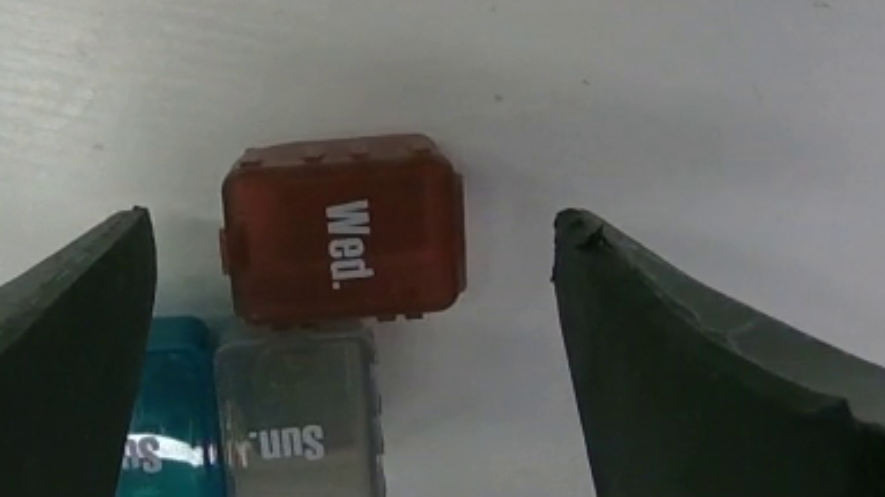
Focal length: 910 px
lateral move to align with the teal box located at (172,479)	3.2 centimeters left
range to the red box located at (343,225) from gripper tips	0.3 centimeters
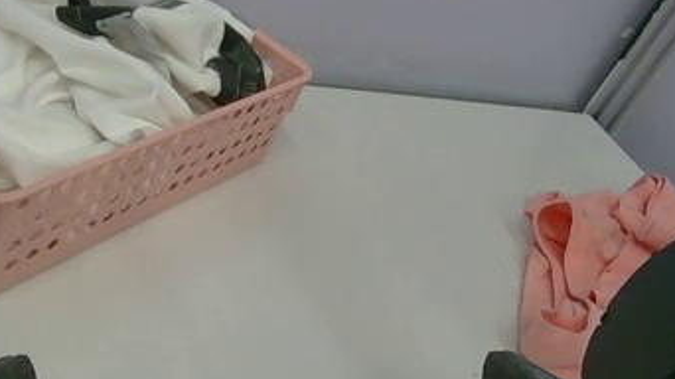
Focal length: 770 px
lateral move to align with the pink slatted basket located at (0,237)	13.4 centimeters left
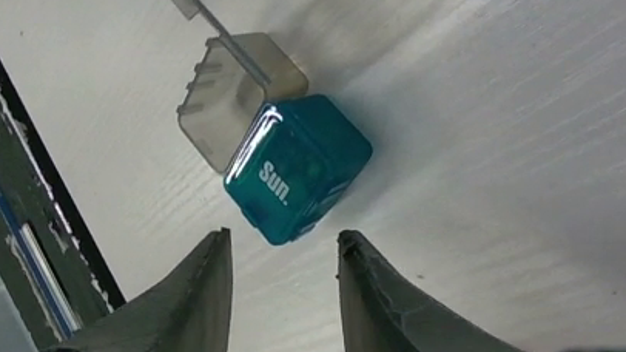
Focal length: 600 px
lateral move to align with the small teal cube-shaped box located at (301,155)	0.4 centimeters right
